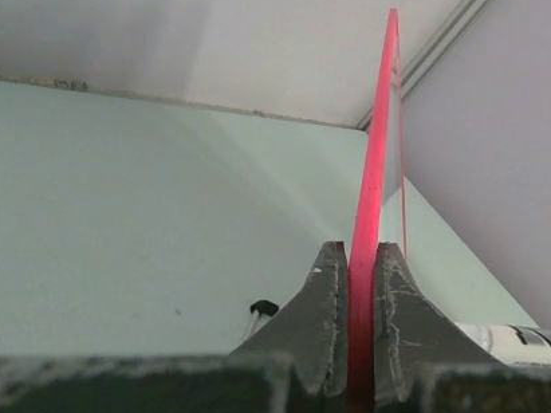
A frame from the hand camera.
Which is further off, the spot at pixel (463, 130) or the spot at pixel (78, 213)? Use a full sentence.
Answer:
Comparing the spot at pixel (78, 213) and the spot at pixel (463, 130), the more distant object is the spot at pixel (463, 130).
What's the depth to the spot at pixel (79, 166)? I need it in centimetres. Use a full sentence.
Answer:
Along the camera's viewing axis, the spot at pixel (79, 166) is 49.7 cm out.
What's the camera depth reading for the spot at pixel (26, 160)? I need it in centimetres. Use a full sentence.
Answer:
From the lens, the spot at pixel (26, 160) is about 46.8 cm away.
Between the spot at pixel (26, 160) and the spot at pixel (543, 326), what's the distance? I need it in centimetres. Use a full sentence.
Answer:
As the crow flies, the spot at pixel (26, 160) to the spot at pixel (543, 326) is 74.1 cm.
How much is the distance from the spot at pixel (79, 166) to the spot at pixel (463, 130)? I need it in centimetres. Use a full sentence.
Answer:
Between the spot at pixel (79, 166) and the spot at pixel (463, 130), the distance is 63.2 cm.
